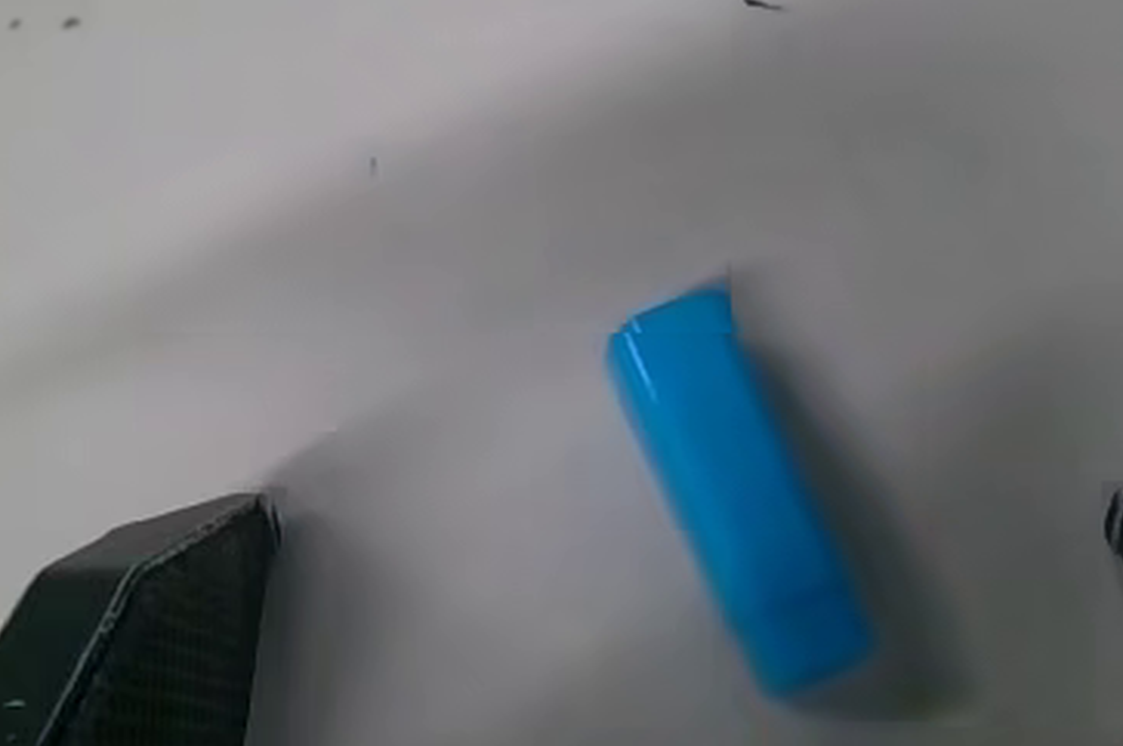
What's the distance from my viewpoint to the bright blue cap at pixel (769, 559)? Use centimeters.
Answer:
9.9 centimeters
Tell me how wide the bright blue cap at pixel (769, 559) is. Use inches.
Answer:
0.4 inches
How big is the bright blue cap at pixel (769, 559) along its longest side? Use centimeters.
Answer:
3.5 centimeters
